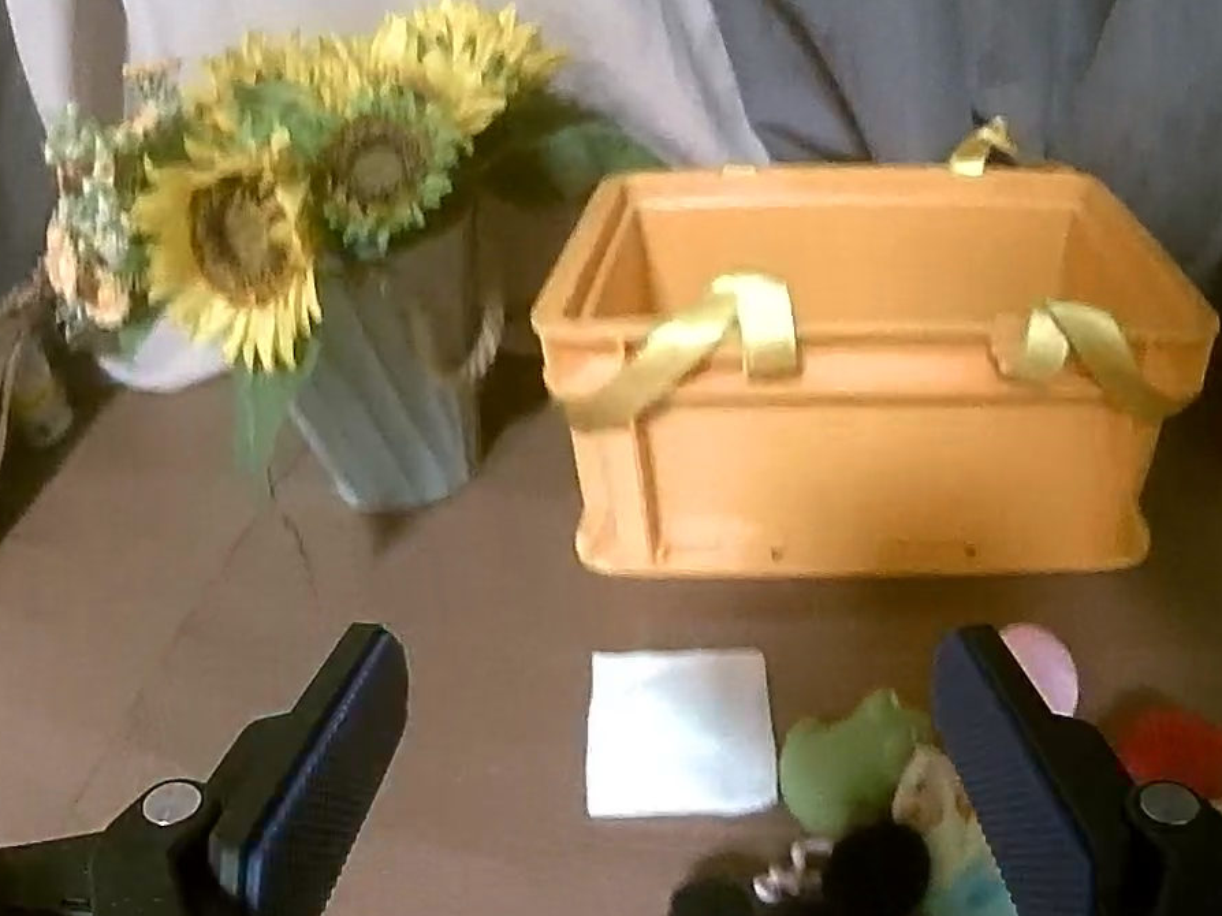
**Question:** In standard image coordinates, is the x value of the orange bin at (895, 455) greater than half the image width?
**Answer:** yes

**Question:** If something struck the pink ball on its right as seen in the photo, would the pink ball move toward the middle or the edge of the frame?
**Answer:** the middle

**Question:** If a label said the white cloth at (682, 740) is shorter than the orange bin at (895, 455), would the label be inaccurate?
**Answer:** no

**Question:** In a horizontally flipped print of this photo, which half, right or left, should you tell a friend to check for the part of the orange bin at (895, 455)?
**Answer:** left

**Question:** Would a sleeve tailored to the orange bin at (895, 455) be too loose on the white cloth at (682, 740)?
**Answer:** yes

